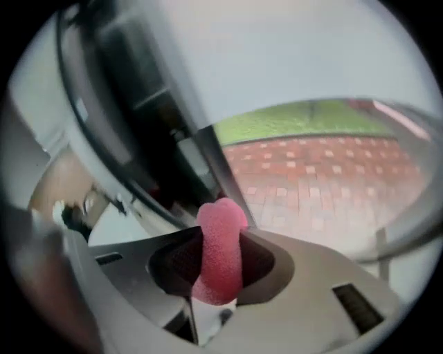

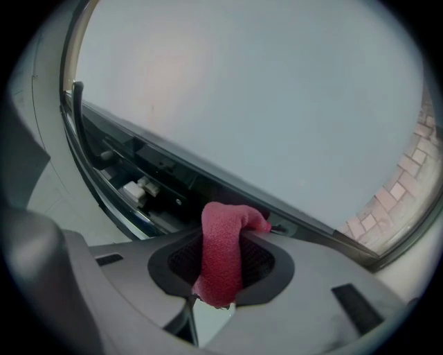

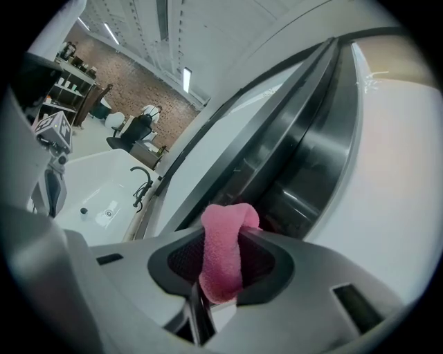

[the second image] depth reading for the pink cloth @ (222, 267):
75 mm.
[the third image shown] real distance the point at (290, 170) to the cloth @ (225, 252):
128 mm.
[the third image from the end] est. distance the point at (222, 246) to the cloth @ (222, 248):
2 mm.
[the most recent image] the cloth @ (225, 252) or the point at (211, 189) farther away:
The point at (211, 189).
